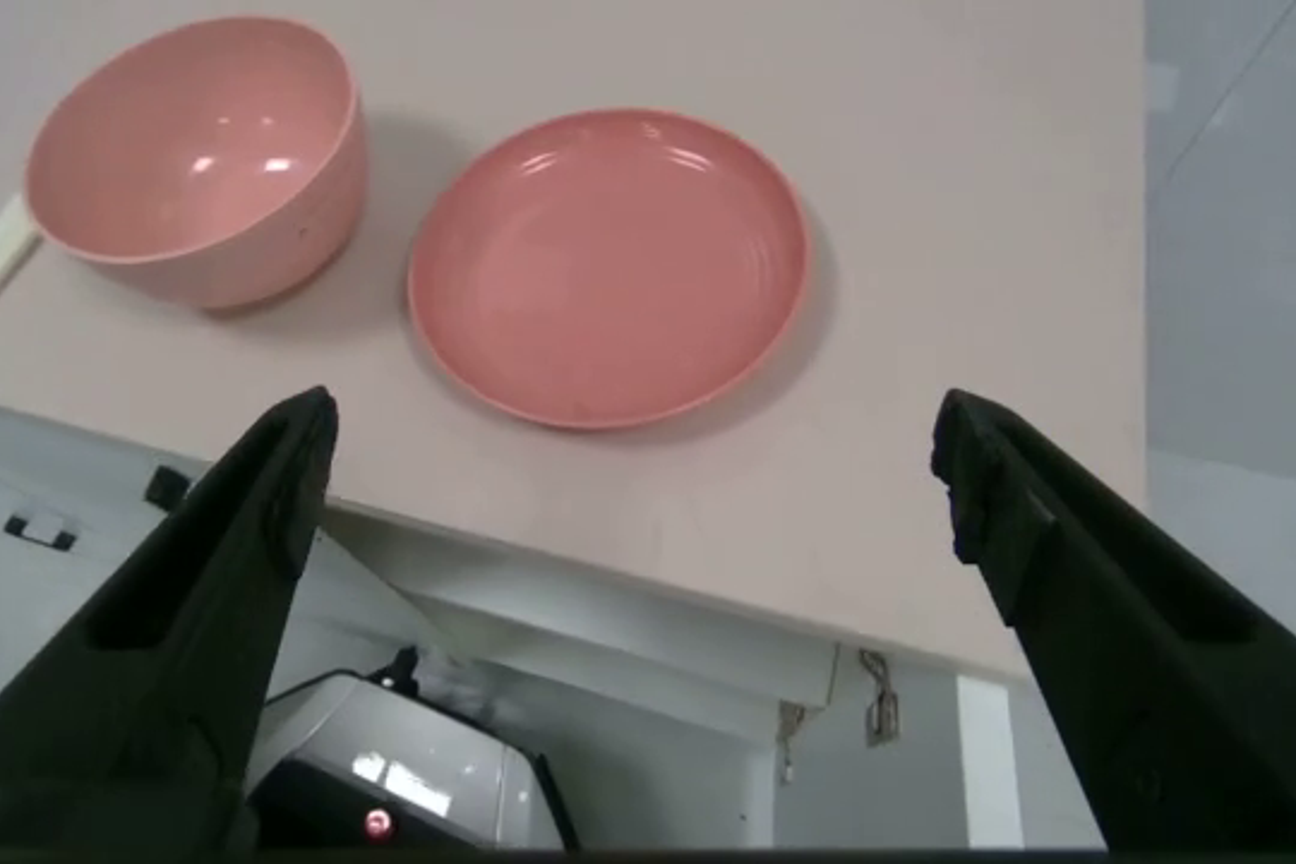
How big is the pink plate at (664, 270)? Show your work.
Actual span ≈ 16.8 cm
Edges: (411, 270), (807, 270)
Span in the image = 807 - 411 = 396 px
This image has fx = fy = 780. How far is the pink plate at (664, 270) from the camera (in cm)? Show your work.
Distance from the camera = focal length * actual span / span in the image = 780 * 16.8 / 396 = 33.1 cm
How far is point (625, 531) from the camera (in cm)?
29.1
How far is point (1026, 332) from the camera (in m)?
0.304
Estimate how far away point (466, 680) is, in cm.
102.8
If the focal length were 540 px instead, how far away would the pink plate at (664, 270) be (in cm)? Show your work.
Distance from the camera = focal length * actual span / span in the image = 540 * 16.8 / 396 = 22.9 cm
